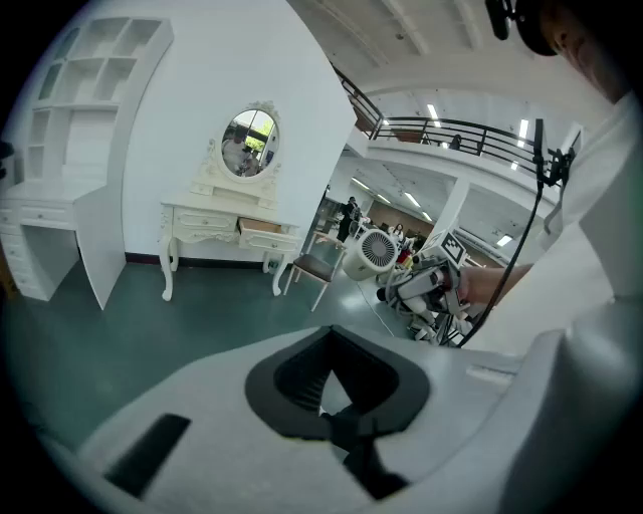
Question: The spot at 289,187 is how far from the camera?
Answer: Approximately 1.45 m

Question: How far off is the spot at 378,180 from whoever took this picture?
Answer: Approximately 4.46 m

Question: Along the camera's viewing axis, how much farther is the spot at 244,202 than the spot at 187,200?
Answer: Approximately 0.46 m

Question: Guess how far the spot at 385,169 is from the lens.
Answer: Approximately 4.20 m

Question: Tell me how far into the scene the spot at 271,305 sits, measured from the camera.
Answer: Approximately 1.38 m

